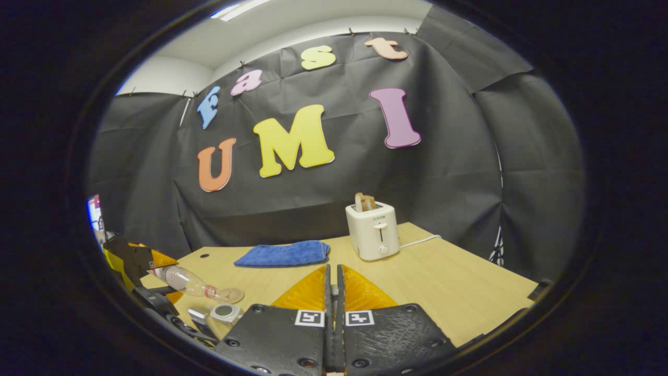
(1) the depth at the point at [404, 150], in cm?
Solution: It's 64.5cm away.
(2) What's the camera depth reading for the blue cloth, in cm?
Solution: Around 62.2cm.
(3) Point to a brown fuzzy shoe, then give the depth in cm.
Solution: No brown fuzzy shoe in view, so I can't say.
